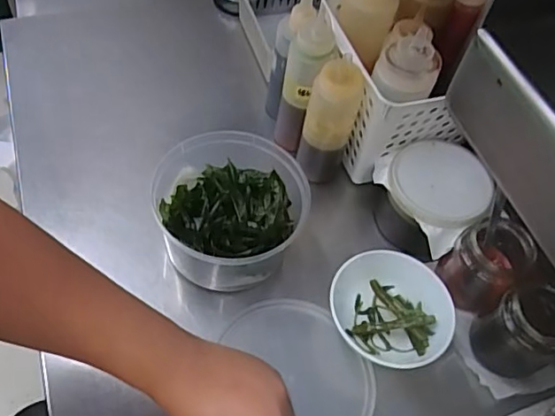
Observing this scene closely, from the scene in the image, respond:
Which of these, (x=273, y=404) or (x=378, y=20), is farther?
(x=378, y=20)

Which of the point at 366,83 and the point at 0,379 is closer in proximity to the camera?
the point at 366,83

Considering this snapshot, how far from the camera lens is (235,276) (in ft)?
1.649

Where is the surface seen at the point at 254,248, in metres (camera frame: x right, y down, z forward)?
(-0.021, 0.036, 0.487)

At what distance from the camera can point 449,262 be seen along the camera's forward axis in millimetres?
551

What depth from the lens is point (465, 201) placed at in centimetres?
54.2

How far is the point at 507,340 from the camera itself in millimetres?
492

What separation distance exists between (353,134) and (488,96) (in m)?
0.398

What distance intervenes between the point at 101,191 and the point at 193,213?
0.135 metres

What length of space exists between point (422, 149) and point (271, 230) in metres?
0.181

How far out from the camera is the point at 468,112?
0.194 m

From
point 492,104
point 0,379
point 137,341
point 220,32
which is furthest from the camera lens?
point 0,379

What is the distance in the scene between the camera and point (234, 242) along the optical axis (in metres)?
0.492

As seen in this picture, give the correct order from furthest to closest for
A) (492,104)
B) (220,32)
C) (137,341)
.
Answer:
(220,32) → (137,341) → (492,104)

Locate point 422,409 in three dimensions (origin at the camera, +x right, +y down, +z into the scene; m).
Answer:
(0.140, 0.196, 0.544)

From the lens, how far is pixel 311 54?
1.721ft

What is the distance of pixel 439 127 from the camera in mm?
569

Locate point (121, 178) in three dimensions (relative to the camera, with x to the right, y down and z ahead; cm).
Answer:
(-17.3, -3.3, 59.3)

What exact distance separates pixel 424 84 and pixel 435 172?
93 millimetres

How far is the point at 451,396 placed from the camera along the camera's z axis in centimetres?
54.1

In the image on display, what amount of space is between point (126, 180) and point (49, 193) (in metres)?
0.097

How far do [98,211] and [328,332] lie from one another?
0.273 metres

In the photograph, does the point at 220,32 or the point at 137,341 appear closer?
the point at 137,341
